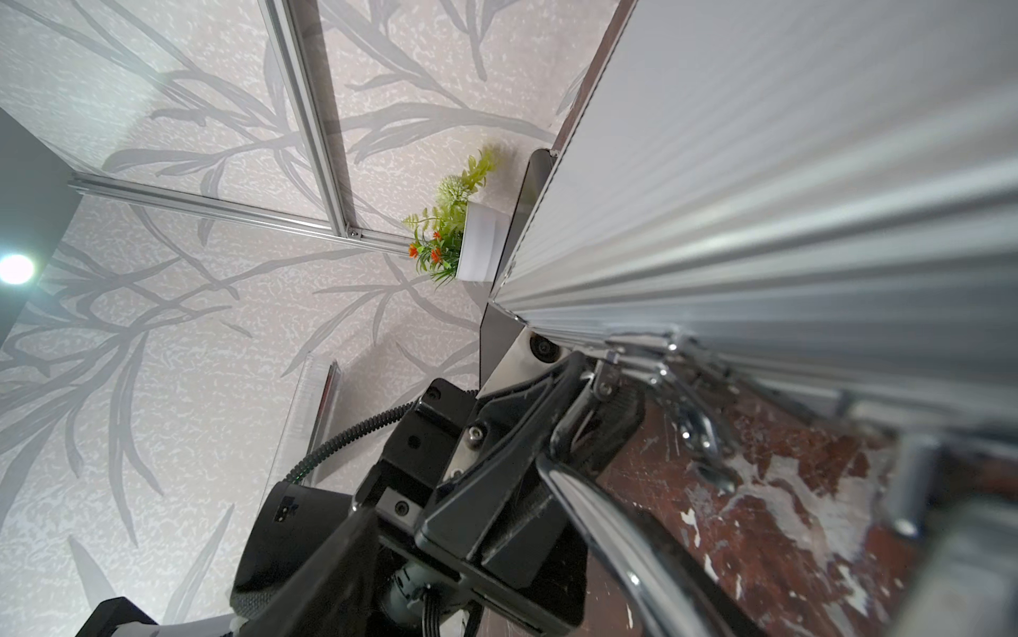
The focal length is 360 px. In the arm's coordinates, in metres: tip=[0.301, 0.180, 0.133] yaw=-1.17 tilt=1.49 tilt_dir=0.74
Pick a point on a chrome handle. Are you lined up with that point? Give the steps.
Chrome handle: pixel (595, 496)
Spot straight below the gripper: (878, 559)
Gap right in the picture ≈ 0.015 m (measured in the arm's xy plane; from this camera angle, the point appears left of the landing spot)
Gap up in the picture ≈ 0.004 m
Picture right, in the arm's axes = (cos(yaw), sin(yaw)) = (cos(-1.17), sin(-1.17)) = (0.390, -0.921)
Picture up, in the arm's axes = (-sin(yaw), cos(yaw)) = (0.921, 0.390)
Move = gap right * picture right + gap up * picture up = 0.015 * (0.390, -0.921) + 0.004 * (0.921, 0.390) = (0.010, -0.012) m
New position = tip + move = (0.301, 0.180) + (0.010, -0.012) = (0.311, 0.168) m
Length of the move = sqrt(0.010^2 + (-0.012)^2) = 0.016 m
Lined up (within 0.02 m)? 0.016 < 0.02, so yes
